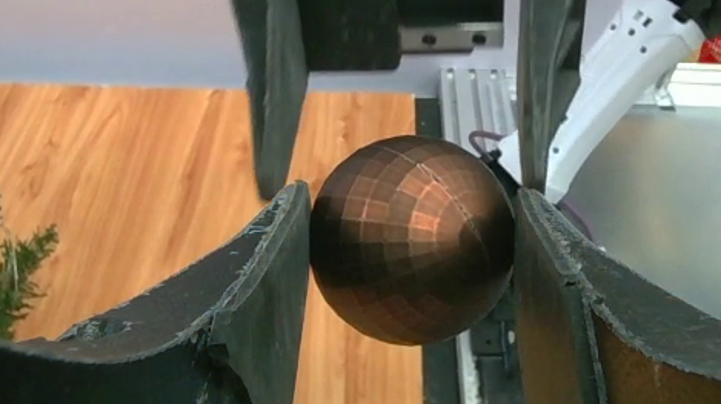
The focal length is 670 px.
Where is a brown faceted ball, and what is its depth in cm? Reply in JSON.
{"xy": [414, 225], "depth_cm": 13.3}
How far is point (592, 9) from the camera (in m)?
0.861
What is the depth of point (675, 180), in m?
0.792
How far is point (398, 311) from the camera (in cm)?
13.4
